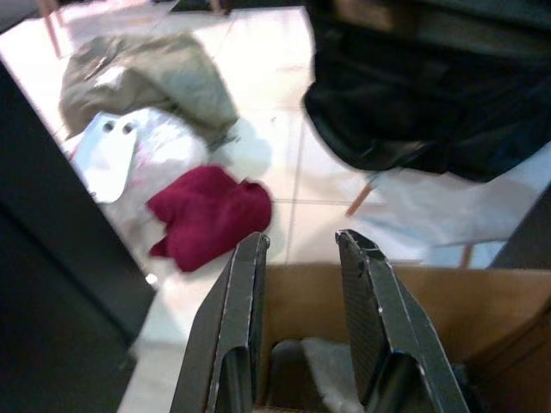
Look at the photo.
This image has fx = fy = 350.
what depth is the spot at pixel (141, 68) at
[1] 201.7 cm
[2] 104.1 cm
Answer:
2
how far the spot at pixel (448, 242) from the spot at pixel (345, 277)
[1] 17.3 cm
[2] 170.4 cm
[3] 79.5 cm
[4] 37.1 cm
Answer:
3
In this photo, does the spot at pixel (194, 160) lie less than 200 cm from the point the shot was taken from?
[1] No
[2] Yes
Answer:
2
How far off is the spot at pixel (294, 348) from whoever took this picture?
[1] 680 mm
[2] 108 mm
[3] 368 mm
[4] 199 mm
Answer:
1
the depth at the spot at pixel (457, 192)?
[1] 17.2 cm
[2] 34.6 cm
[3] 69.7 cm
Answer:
3
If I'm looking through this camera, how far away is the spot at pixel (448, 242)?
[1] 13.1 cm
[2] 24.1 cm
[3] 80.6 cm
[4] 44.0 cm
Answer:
3
